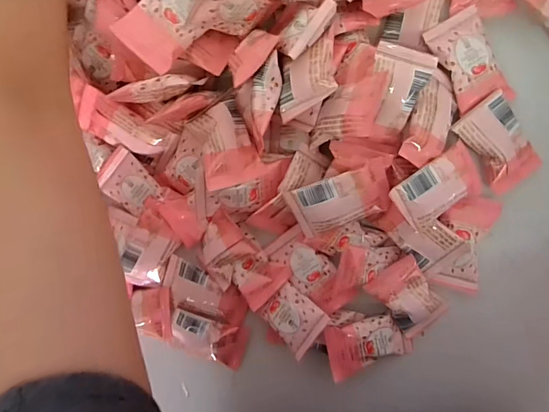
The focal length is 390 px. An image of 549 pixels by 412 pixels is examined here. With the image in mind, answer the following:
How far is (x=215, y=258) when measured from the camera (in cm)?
28.4

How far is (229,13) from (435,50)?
13.8cm

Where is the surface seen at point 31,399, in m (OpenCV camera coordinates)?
(-0.099, 0.079, 0.169)

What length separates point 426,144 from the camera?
0.818 feet

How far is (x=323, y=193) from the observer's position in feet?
0.850

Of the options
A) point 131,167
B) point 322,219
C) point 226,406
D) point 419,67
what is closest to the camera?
point 419,67

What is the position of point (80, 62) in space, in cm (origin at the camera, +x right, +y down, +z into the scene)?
(-13.9, -10.3, 29.4)

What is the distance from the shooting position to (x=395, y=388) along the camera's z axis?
1.041 ft

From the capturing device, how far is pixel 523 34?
0.868ft

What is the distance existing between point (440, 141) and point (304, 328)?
0.530ft

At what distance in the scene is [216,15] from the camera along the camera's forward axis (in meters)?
0.245

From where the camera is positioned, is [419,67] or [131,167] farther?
[131,167]

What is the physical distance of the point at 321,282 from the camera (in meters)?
0.293

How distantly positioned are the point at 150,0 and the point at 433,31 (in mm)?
185

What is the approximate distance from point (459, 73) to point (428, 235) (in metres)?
0.112

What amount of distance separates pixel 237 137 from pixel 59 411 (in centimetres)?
17.4

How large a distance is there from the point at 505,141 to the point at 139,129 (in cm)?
25.5

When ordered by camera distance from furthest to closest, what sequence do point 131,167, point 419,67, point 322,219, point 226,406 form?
point 226,406 > point 131,167 > point 322,219 > point 419,67

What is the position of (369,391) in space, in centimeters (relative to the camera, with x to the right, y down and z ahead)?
(7.8, 15.2, 31.8)

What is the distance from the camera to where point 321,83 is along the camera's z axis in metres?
0.233

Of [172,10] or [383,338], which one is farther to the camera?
[383,338]

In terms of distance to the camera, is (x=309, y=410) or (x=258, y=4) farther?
(x=309, y=410)

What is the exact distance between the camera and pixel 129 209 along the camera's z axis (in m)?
0.312
